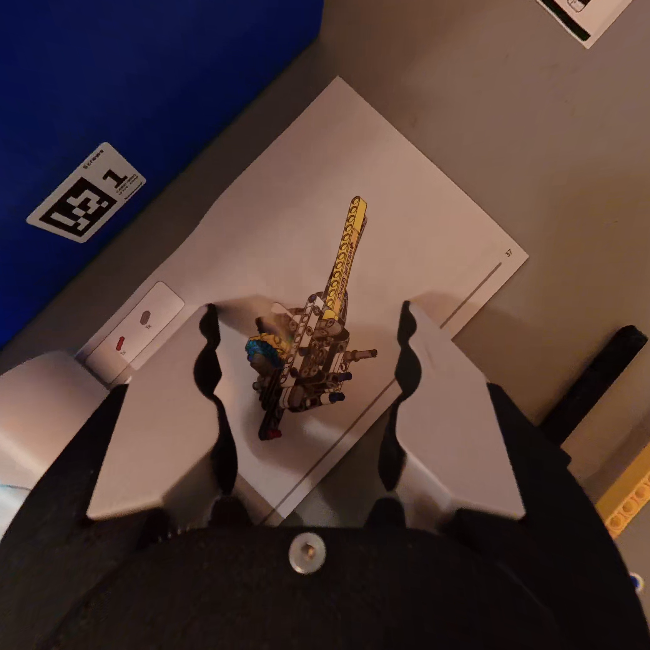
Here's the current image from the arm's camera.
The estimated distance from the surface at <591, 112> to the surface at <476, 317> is 11.4 cm.
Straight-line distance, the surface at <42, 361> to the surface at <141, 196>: 8.4 cm.
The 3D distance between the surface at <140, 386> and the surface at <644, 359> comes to 22.1 cm.
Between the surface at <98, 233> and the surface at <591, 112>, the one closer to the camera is the surface at <98, 233>.
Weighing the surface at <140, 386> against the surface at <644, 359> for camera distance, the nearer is the surface at <140, 386>.
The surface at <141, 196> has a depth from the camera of 14.3 cm.
